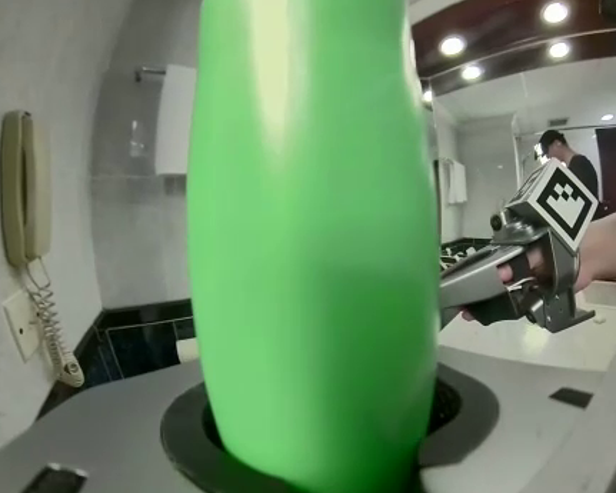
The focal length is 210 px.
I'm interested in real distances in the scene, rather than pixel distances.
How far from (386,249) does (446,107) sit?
2446 mm

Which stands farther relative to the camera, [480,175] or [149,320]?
[480,175]

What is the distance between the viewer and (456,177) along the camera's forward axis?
179.2cm

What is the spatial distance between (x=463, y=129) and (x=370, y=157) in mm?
2854

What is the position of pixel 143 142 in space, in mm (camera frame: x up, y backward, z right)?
(317, -552, -529)

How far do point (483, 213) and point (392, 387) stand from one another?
106.03 inches

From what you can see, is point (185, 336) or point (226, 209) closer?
point (226, 209)

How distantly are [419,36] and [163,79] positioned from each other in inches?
43.49

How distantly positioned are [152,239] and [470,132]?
2.91 meters

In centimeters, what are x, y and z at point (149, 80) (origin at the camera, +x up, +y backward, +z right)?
(53.6, -51.4, -54.8)

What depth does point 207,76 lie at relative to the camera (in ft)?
0.16

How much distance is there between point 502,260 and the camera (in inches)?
5.66

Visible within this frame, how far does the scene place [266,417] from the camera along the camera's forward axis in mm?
49

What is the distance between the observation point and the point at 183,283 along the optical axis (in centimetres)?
67.8

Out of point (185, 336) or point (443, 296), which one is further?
point (185, 336)

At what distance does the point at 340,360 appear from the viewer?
4.5 centimetres

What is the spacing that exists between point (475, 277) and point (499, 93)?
7.439 feet

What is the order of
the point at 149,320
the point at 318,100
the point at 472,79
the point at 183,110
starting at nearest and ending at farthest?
the point at 318,100 < the point at 183,110 < the point at 149,320 < the point at 472,79

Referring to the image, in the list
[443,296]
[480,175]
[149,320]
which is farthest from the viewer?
[480,175]

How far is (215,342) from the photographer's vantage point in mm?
53

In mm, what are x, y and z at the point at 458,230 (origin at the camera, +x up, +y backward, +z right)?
(150, -2042, 1648)

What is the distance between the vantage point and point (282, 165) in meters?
0.04

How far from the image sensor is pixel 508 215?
0.17 meters
